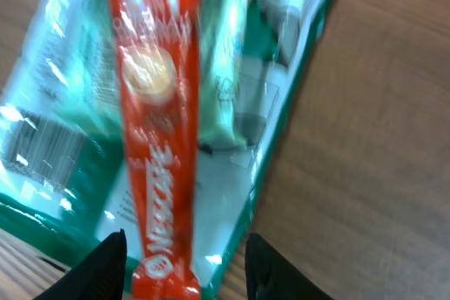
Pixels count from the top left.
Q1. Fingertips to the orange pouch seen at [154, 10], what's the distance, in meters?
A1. Looks like 0.077 m.

